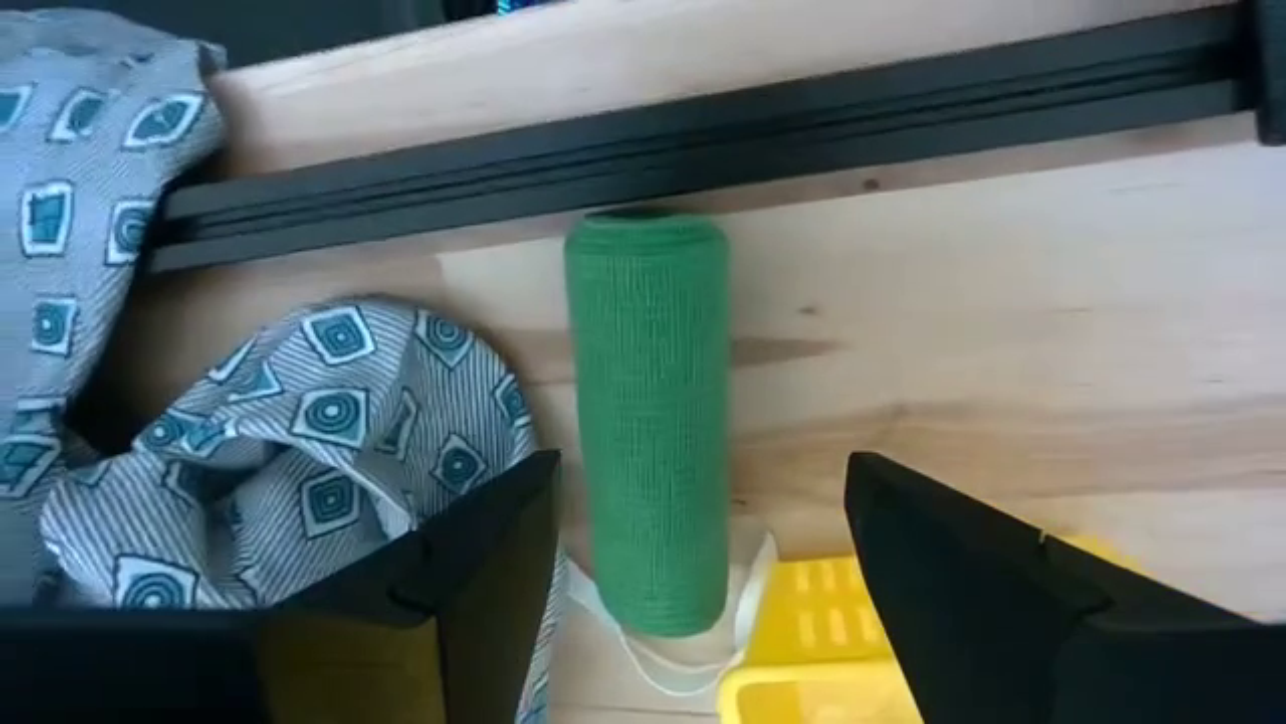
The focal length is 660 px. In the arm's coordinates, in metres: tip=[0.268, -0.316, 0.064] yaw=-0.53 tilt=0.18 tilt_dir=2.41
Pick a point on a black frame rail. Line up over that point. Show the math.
Black frame rail: pixel (704, 141)
Where the gripper would land: (723, 382)
Error right in the image ≈ -0.007 m
Error up in the image ≈ 0.054 m
Image right, in the arm's axes = (cos(yaw), sin(yaw)) = (cos(-0.53), sin(-0.53)) = (0.863, -0.506)
Image up, in the arm's axes = (-sin(yaw), cos(yaw)) = (0.506, 0.863)
Move = error right × image right + error up × image up = -0.007 × (0.863, -0.506) + 0.054 × (0.506, 0.863) = (0.021, 0.050) m
Target = tip + move = (0.268, -0.316) + (0.021, 0.050) = (0.289, -0.266) m
Distance to move = √(0.021² + 0.050²) = 0.054 m
Lined up before moving (within 0.02 m)? 0.054 ≥ 0.02, so no
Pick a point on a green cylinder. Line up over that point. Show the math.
Green cylinder: pixel (648, 423)
Where the gripper would land: (723, 382)
Error right in the image ≈ -0.017 m
Error up in the image ≈ -0.009 m
Image right, in the arm's axes = (cos(yaw), sin(yaw)) = (cos(-0.53), sin(-0.53)) = (0.863, -0.506)
Image up, in the arm's axes = (-sin(yaw), cos(yaw)) = (0.506, 0.863)
Move = error right × image right + error up × image up = -0.017 × (0.863, -0.506) + (-0.009) × (0.506, 0.863) = (-0.019, 0.001) m
Target = tip + move = (0.268, -0.316) + (-0.019, 0.001) = (0.249, -0.315) m
Distance to move = √((-0.019)² + 0.001²) = 0.019 m
Lined up before moving (within 0.02 m)? 0.019 < 0.02, so yes
